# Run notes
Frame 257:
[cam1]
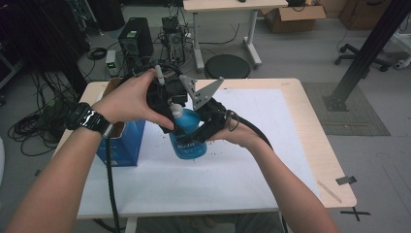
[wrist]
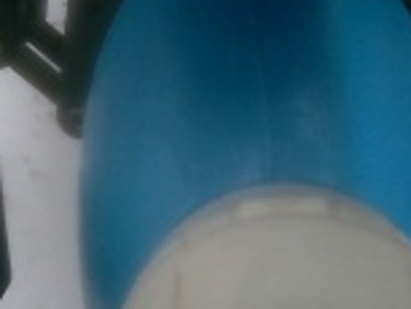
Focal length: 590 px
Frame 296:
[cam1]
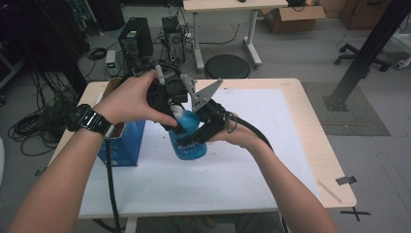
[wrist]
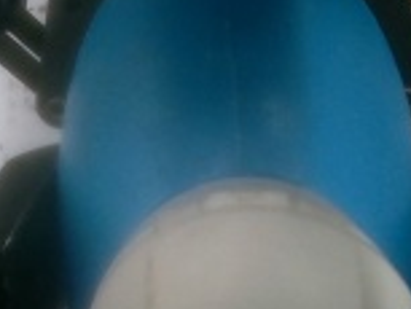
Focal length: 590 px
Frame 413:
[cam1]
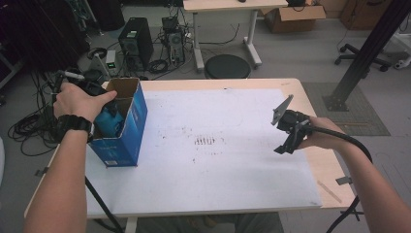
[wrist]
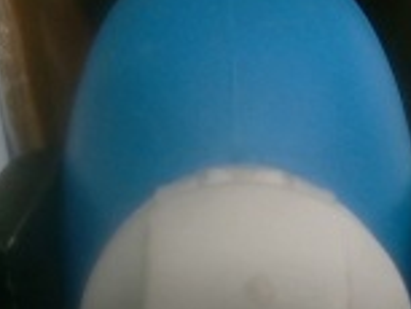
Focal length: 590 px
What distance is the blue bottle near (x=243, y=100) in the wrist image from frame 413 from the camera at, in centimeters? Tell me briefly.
Estimated at 7.5cm.
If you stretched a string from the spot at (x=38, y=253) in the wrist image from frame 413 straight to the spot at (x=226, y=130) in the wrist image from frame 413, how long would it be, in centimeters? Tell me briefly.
roughly 3.2cm
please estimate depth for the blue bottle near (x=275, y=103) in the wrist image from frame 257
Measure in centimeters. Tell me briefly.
Estimated at 5.9cm.
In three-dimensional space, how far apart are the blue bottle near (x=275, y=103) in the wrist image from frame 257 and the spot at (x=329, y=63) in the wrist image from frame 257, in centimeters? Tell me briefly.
The distance is about 0.9cm.
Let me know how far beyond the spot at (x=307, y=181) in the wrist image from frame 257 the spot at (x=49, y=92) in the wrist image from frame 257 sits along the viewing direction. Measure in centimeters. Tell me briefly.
My estimate is 5.0cm.
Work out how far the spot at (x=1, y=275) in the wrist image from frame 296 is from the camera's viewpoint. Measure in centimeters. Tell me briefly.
Maybe 7.1cm.
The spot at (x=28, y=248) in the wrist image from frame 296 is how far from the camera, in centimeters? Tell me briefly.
The camera is 7.8cm from the spot at (x=28, y=248) in the wrist image from frame 296.
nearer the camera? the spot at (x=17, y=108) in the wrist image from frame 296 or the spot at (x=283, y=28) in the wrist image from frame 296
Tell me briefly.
The spot at (x=283, y=28) in the wrist image from frame 296, by the look of it.
